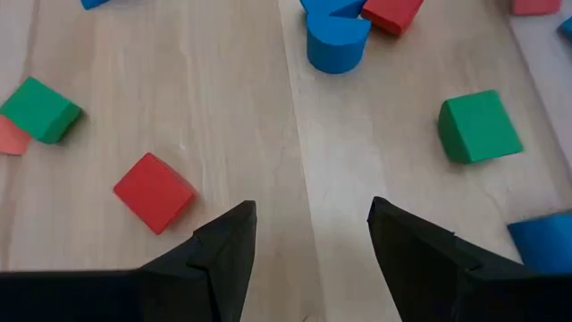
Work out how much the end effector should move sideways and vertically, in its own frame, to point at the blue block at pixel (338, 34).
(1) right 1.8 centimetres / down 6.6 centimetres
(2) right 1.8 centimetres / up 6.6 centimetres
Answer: 2
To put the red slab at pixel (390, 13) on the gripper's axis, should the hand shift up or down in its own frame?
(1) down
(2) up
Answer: 2
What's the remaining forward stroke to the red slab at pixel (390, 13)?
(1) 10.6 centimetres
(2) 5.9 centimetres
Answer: 1
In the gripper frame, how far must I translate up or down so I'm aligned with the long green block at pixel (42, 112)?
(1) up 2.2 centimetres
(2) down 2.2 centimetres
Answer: 1
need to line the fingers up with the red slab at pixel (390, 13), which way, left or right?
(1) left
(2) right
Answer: 2
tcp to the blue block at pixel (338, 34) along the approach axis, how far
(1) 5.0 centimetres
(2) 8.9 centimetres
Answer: 2
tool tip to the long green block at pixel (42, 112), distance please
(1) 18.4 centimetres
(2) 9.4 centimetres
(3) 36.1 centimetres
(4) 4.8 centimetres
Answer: 1
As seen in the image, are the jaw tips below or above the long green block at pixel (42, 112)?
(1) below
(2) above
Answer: 1
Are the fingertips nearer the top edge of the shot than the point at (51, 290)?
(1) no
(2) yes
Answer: 2
